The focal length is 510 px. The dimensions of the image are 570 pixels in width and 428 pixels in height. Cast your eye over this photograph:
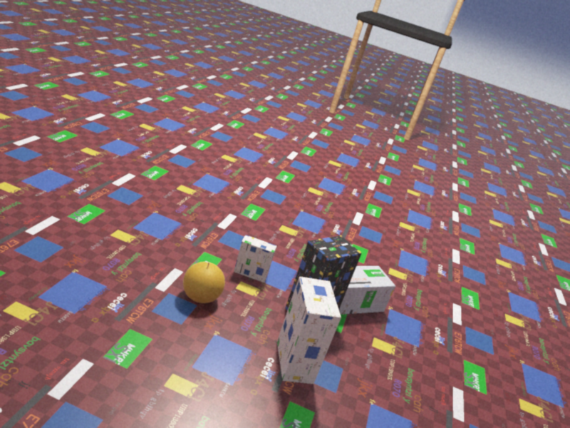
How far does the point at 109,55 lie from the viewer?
229.1 centimetres

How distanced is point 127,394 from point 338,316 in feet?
1.124

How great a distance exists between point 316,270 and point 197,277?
0.223 m

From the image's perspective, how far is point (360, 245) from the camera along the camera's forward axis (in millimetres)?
1364

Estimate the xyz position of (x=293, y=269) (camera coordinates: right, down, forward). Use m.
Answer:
(0.019, 0.128, 1.178)

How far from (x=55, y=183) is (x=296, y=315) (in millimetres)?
720

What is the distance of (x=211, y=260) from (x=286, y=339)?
31.1cm

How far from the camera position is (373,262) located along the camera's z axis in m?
1.304

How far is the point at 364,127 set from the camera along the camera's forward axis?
2.387 metres

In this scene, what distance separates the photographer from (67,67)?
199.1cm

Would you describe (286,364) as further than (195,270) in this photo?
No

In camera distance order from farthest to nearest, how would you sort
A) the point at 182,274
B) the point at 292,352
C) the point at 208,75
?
the point at 208,75, the point at 182,274, the point at 292,352

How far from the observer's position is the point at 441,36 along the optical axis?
2.382 metres

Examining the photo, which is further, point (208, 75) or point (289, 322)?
point (208, 75)

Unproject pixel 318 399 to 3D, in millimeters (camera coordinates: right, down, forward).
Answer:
(56, 312, 854)

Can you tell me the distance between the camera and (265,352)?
919 millimetres

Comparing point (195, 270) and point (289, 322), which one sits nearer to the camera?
point (289, 322)

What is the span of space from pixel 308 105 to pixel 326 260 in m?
1.637

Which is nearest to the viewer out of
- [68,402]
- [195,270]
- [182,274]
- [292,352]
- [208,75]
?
[68,402]

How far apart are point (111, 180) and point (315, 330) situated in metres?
0.748

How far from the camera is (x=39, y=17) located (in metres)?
2.539

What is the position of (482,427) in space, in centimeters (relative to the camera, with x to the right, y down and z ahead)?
(35.0, 37.8, 90.0)

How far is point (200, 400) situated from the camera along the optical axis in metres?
0.789
